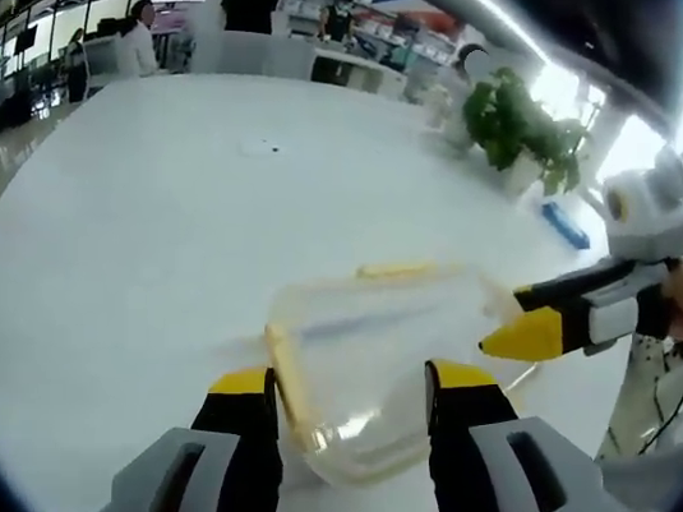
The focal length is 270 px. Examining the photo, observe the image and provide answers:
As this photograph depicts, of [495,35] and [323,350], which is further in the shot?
[495,35]

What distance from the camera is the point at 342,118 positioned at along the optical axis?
58.0 cm

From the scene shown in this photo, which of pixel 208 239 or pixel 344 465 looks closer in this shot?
pixel 344 465

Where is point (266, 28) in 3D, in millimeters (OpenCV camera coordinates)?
(-588, -1661, 1420)

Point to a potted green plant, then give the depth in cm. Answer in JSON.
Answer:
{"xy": [525, 128], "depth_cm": 44.8}

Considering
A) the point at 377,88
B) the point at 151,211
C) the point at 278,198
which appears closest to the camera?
the point at 151,211

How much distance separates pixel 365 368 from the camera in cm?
17.9

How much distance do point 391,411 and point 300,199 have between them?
0.24 metres

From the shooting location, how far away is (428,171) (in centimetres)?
48.9

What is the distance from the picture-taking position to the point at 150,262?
7.73 inches

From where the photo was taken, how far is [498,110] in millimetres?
487

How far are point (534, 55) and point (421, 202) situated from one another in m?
5.67

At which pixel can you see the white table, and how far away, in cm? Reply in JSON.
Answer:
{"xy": [129, 243], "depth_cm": 19.9}

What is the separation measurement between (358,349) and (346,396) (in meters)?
0.04

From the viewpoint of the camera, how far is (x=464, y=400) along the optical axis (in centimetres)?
7.1

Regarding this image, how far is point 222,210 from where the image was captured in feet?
0.87

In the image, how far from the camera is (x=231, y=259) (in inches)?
8.93

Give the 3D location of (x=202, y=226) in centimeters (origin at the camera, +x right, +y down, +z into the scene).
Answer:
(-13.8, -2.7, 24.1)

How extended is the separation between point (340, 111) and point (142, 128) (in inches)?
18.35
